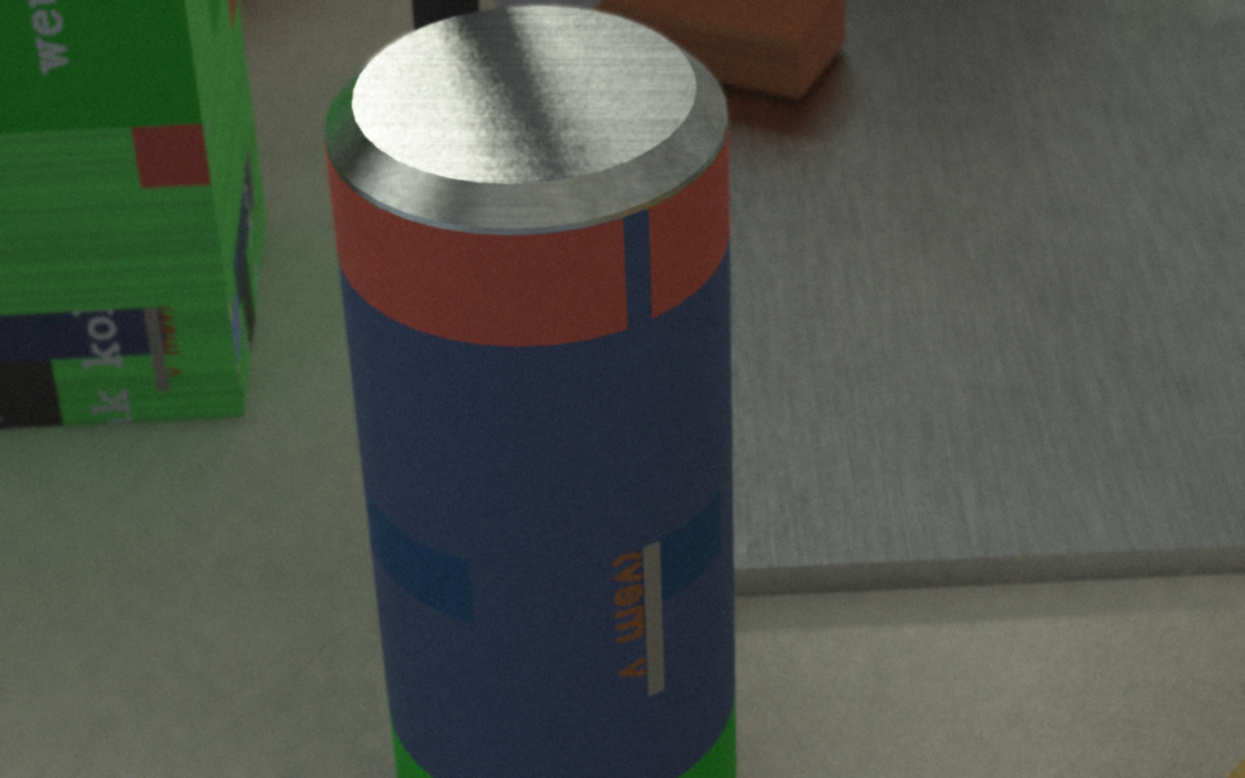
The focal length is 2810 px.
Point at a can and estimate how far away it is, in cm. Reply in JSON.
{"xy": [544, 393], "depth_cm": 36.4}
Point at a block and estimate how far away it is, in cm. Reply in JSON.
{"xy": [747, 37], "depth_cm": 60.4}
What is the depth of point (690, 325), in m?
0.370
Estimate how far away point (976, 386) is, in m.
0.524
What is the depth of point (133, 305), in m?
0.518
